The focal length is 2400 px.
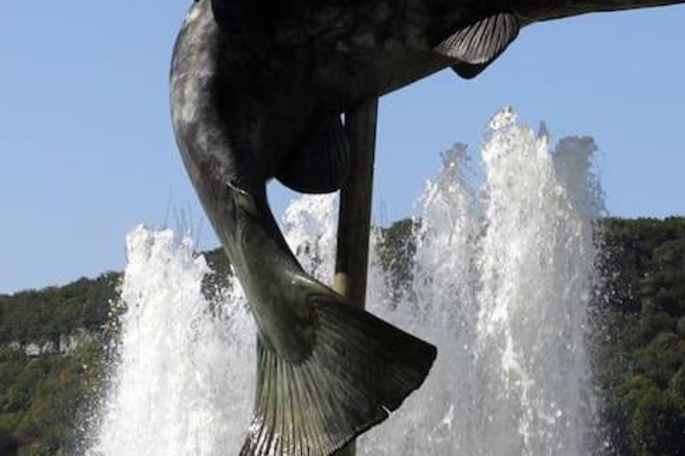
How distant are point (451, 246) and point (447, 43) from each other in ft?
49.4

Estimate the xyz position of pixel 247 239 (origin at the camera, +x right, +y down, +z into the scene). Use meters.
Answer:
(-0.39, 0.05, 9.99)

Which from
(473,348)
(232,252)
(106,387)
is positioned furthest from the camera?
(106,387)

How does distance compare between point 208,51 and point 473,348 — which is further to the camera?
point 473,348

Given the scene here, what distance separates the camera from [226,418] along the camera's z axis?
2770 centimetres

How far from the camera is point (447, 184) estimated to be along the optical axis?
83.1 feet

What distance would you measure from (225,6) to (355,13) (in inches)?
22.8

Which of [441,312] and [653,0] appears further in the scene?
[441,312]

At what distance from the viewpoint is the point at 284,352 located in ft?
32.3

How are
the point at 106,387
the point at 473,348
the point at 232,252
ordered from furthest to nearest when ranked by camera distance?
the point at 106,387 > the point at 473,348 > the point at 232,252

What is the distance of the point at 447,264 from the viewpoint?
24928mm

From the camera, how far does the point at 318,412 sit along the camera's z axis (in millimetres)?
9769

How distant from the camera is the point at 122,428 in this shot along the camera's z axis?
1122 inches

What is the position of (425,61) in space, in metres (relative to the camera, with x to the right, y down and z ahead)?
(0.35, -0.70, 10.17)

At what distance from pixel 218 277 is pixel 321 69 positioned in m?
24.0

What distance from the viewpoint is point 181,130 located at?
10286 millimetres

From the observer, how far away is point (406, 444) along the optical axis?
23014 mm

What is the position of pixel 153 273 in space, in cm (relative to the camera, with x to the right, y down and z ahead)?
(-242, 58, 3088)

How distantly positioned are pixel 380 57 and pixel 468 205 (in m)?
14.9

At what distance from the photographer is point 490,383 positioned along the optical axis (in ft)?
79.0

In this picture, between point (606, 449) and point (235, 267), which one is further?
point (606, 449)

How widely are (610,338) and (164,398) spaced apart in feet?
18.5

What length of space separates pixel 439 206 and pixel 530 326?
1.63 meters
